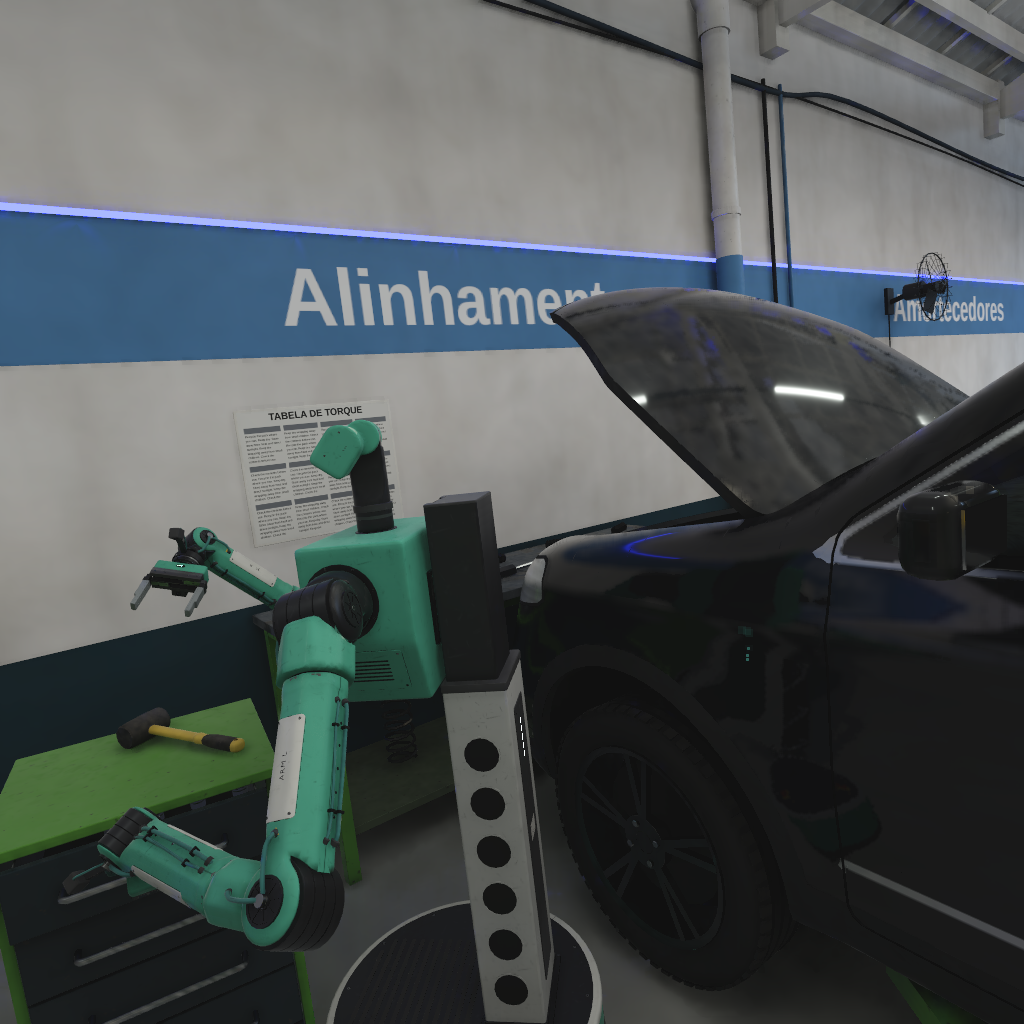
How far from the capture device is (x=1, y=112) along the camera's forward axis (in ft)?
6.944

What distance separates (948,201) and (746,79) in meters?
2.886

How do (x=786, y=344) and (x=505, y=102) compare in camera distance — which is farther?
(x=505, y=102)

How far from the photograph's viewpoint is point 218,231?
2.491 meters

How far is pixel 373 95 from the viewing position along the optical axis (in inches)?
111.02

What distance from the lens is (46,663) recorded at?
2.238 meters

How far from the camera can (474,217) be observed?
10.256ft

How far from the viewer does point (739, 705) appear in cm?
134.1

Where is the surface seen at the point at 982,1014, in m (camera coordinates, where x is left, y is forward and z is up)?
(-0.756, 1.101, -0.808)

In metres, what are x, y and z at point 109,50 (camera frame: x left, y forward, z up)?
(1.337, 2.275, 1.533)

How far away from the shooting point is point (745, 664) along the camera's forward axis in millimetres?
1316

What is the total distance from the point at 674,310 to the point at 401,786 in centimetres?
188.5

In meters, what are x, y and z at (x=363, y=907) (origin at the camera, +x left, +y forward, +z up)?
(0.464, 2.139, -1.236)

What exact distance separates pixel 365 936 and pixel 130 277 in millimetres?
2247

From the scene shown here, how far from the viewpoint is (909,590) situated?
1.067 m

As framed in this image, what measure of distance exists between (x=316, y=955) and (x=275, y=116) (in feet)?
9.383

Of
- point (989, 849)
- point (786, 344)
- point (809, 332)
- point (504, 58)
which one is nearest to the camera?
point (989, 849)

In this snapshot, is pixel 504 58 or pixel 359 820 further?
pixel 504 58

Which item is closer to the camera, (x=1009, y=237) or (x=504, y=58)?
(x=504, y=58)

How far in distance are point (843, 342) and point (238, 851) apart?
7.397ft

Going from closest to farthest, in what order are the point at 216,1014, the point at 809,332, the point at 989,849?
the point at 989,849 < the point at 216,1014 < the point at 809,332

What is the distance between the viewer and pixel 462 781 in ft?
4.189

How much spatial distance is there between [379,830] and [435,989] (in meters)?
1.157
